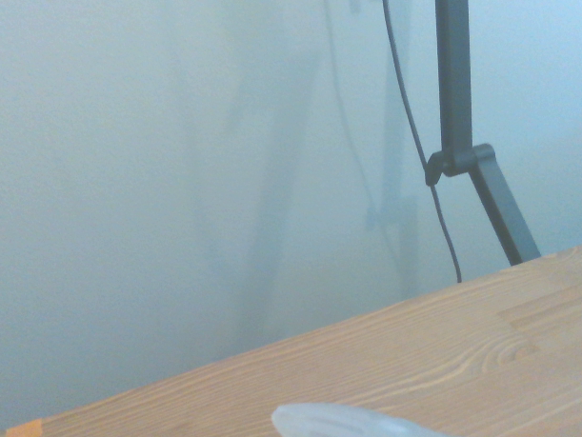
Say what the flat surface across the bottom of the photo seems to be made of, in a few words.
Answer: Light brown wood
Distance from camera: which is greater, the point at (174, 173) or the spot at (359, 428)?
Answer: The point at (174, 173) is the farther one.
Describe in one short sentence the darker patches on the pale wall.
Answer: They are soft, blurry bluish-grey shadows running mostly up and down the wall.
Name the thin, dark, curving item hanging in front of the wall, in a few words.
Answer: A black cable
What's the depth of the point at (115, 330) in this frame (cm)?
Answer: It's about 76.7 centimeters away.
